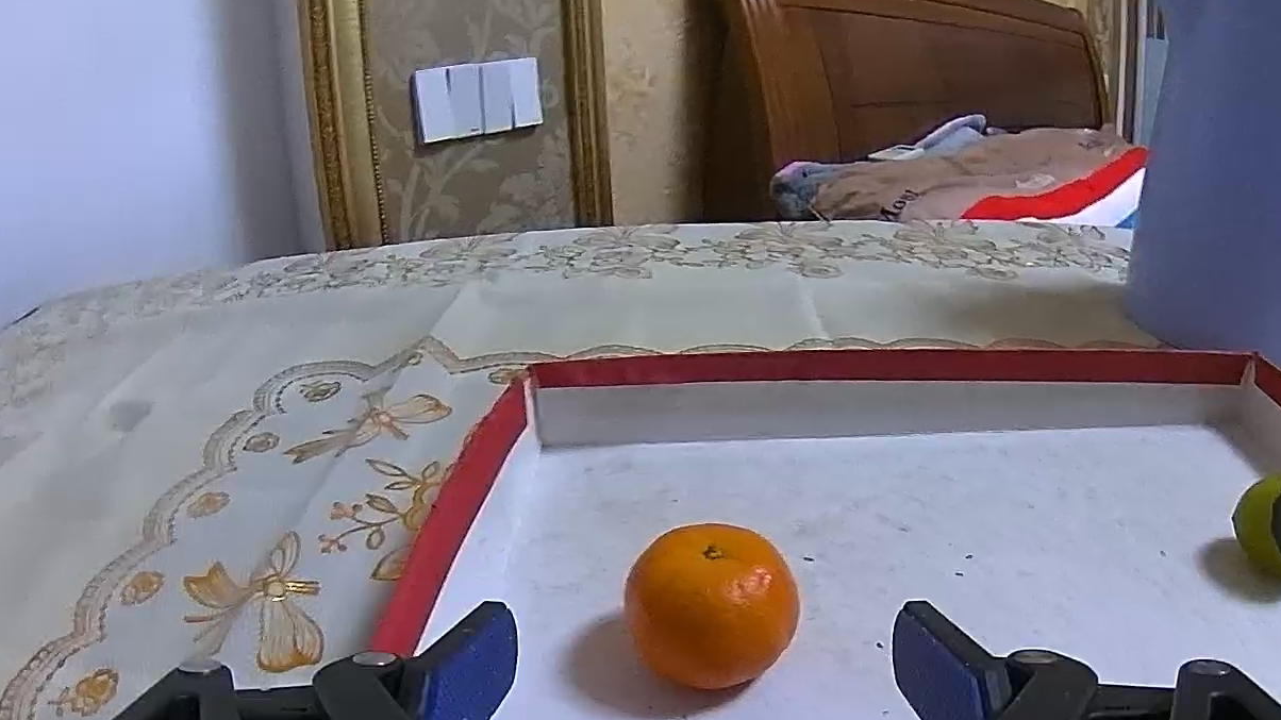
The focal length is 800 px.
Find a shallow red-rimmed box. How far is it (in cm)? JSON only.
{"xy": [460, 484], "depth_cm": 22.6}
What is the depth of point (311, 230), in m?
0.825
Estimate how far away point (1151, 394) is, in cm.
30.3
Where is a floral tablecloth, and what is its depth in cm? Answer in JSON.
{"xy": [129, 462], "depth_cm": 30.0}
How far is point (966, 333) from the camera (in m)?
0.407
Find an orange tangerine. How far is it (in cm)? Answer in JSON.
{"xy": [711, 605], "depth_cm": 18.1}
